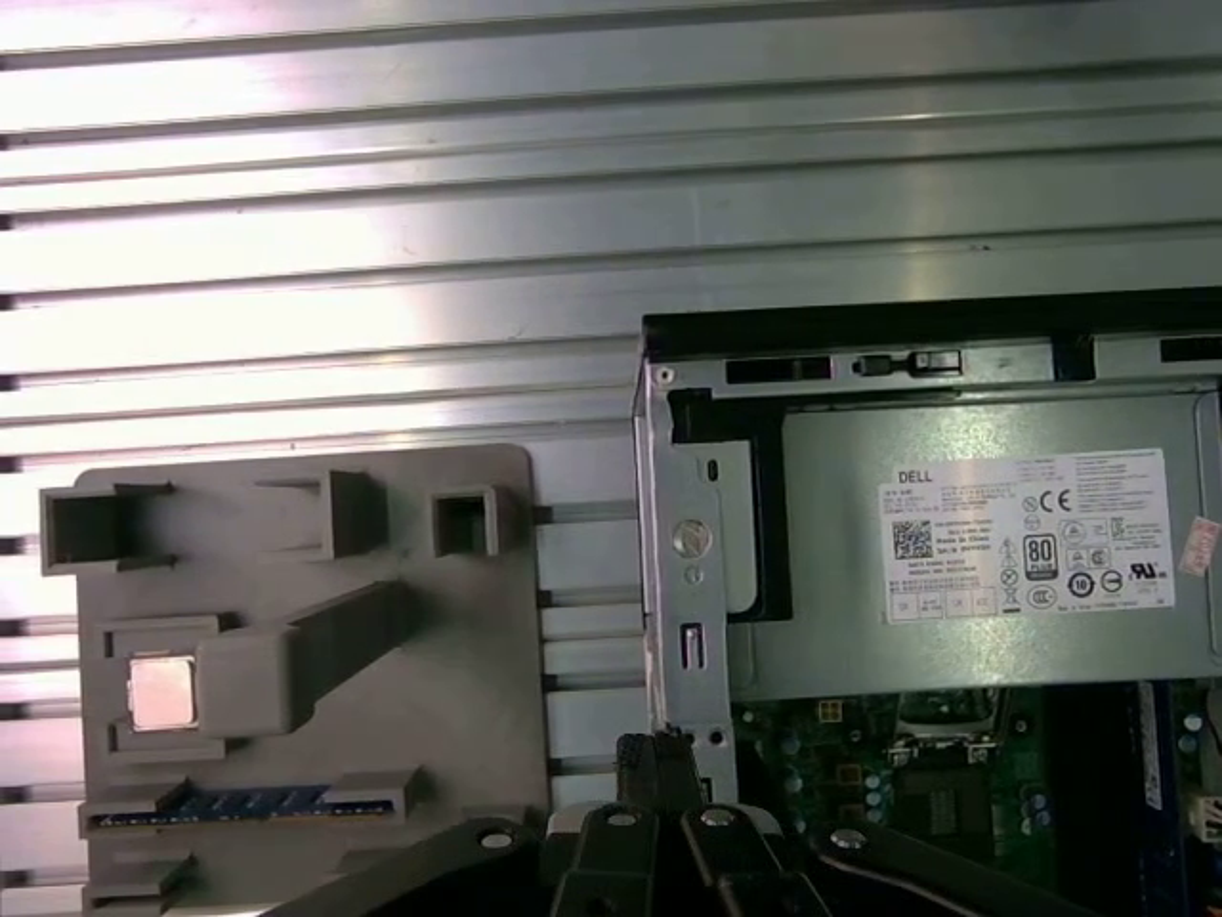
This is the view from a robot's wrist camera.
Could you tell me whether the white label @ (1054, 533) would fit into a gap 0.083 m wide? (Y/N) Y
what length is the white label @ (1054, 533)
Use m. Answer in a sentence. It measures roughly 0.077 m.
